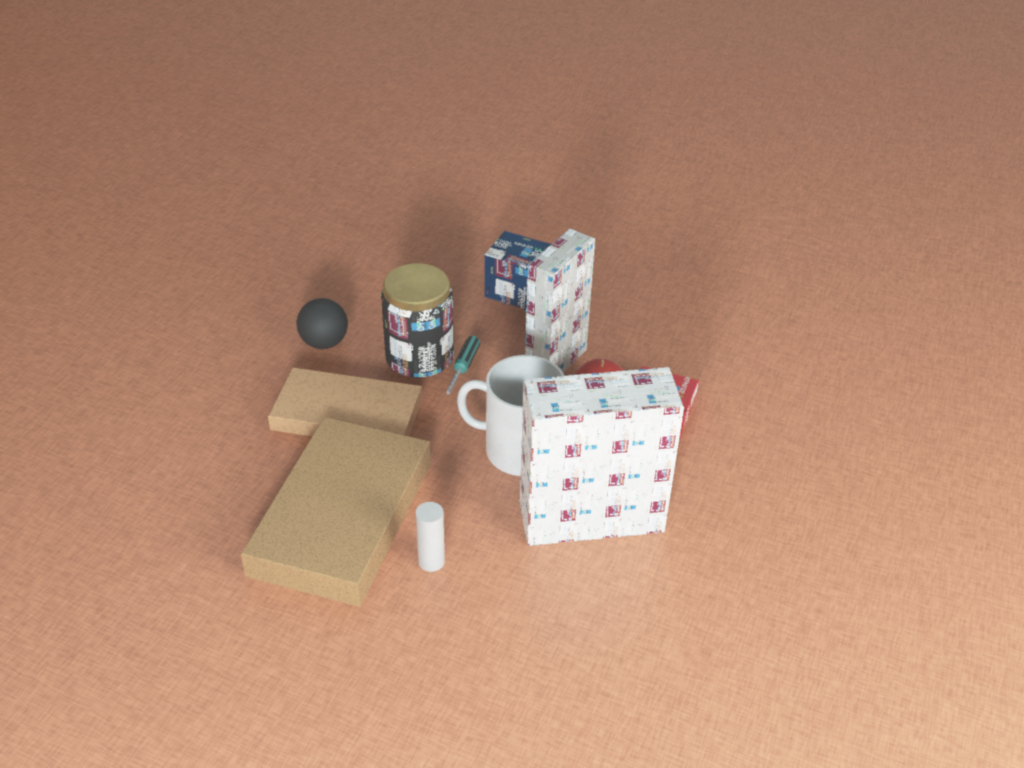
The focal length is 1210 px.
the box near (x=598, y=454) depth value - 1.3 metres
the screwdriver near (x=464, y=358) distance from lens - 1.6 metres
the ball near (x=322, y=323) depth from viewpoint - 1.5 metres
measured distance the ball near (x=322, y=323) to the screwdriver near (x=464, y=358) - 0.2 metres
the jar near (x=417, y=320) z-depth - 1.5 metres
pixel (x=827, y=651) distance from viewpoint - 1.2 metres
